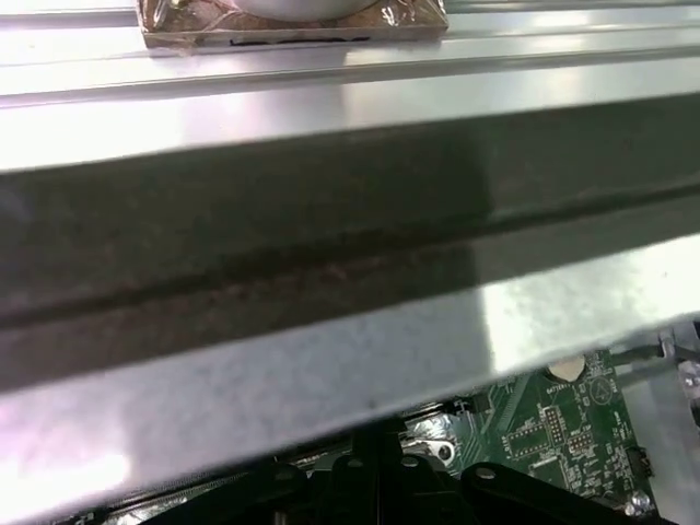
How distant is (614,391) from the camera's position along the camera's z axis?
204 millimetres

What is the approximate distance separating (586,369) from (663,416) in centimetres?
6.4

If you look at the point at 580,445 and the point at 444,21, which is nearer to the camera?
the point at 580,445

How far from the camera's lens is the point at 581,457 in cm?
19.4

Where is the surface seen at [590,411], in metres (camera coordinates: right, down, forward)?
(0.112, 0.067, 0.199)

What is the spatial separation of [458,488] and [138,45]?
22.8cm

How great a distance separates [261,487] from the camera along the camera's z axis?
9.9 centimetres

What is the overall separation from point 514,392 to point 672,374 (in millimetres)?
107

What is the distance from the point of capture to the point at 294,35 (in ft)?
0.733

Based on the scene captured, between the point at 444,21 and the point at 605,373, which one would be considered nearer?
the point at 605,373

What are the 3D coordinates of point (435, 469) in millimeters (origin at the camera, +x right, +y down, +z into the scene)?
(22, 51, 108)

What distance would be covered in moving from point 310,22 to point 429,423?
205 mm

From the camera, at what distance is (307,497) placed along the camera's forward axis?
0.101 meters

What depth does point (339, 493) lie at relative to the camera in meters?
0.092

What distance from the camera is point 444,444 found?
180 millimetres

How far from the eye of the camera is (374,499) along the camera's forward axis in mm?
91

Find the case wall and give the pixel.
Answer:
(329, 252)

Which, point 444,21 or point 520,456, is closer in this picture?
point 520,456
